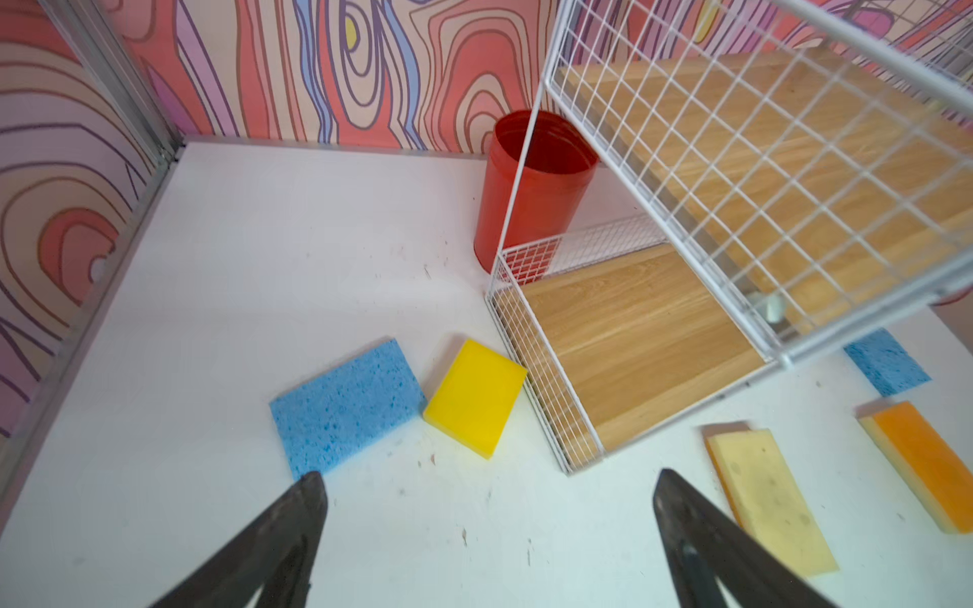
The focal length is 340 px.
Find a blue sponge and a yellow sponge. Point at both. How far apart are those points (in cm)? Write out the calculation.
Blue sponge: at (332, 416), depth ≈ 30.4 cm
Yellow sponge: at (471, 406), depth ≈ 31.7 cm
Gap across the image ≈ 12.4 cm
Depth gap = 31.7 − 30.4 = 1.3 cm
Straight-line distance = √(gap across the image² + depth gap²) = √(12.4² + 1.3²) = 12.5 cm
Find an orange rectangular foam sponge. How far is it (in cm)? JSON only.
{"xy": [890, 429], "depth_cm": 39.2}
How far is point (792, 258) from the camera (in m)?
0.133
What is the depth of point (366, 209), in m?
0.450
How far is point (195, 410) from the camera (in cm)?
29.9
